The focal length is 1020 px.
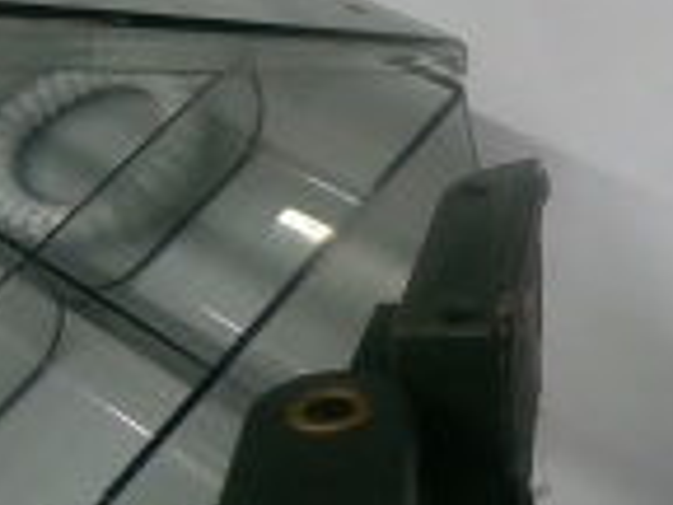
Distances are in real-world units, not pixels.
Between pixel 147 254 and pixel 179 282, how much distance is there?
0.011 metres

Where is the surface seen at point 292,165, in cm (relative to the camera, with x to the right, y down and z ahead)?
(-0.9, -2.0, 23.5)

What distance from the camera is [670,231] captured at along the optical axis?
8.03 inches

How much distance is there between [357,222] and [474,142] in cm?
3.2

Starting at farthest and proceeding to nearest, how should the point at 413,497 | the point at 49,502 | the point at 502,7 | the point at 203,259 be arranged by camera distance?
the point at 502,7
the point at 203,259
the point at 49,502
the point at 413,497

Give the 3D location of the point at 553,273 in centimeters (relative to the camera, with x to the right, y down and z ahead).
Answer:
(4.5, 0.4, 20.6)

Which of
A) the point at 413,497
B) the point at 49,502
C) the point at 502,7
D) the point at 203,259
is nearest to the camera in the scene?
the point at 413,497

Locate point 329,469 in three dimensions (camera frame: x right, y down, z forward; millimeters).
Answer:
(0, 14, 68)

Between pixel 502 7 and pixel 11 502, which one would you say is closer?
pixel 11 502

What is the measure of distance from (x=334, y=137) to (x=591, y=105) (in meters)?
0.059

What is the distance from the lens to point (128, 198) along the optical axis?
0.242 metres

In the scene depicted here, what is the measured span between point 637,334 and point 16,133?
0.152 m

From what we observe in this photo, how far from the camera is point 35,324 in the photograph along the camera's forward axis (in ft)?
0.748

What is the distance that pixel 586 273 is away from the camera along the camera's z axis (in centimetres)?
20.4

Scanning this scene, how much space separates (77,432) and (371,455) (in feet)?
0.502

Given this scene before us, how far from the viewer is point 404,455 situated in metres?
0.068

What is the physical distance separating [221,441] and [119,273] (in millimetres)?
48

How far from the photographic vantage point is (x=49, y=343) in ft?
0.737

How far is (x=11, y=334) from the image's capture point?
0.751 ft

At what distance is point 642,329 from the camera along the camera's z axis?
0.634 feet

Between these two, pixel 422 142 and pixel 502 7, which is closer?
pixel 422 142

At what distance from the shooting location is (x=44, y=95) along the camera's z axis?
262 mm
